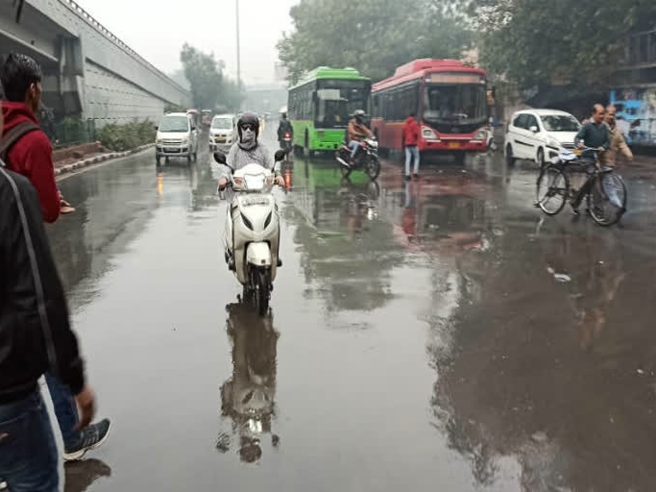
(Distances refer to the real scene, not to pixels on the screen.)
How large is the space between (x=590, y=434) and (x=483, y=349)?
4.78 ft

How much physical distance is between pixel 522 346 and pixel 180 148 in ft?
67.9

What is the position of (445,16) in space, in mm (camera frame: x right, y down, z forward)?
(7207, -14094, 43618)

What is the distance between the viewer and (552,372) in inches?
190

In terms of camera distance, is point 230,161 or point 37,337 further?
point 230,161

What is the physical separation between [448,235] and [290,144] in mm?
21126

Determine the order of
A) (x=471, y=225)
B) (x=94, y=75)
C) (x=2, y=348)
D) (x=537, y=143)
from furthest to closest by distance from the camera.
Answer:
1. (x=94, y=75)
2. (x=537, y=143)
3. (x=471, y=225)
4. (x=2, y=348)

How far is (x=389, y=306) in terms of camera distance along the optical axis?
652 centimetres

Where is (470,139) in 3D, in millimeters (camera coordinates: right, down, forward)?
(4409, -3293, 22009)

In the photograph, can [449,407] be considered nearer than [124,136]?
Yes

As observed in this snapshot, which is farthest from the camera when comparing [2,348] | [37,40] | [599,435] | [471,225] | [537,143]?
[37,40]

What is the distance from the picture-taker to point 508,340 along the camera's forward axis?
550cm

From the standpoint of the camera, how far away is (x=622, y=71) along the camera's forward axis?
26519 mm

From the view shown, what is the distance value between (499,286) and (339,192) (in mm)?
8859

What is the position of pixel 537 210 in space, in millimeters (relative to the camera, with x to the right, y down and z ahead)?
(3724, -624, 12638)

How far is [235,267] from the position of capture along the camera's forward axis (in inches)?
251

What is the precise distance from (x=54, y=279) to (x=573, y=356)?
4.14 m

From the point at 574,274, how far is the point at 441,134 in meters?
14.7

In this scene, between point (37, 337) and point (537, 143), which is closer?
point (37, 337)

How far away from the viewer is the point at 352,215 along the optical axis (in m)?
12.2

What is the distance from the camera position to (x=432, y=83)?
21975 mm

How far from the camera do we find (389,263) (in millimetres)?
8309

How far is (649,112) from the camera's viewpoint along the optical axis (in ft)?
81.0
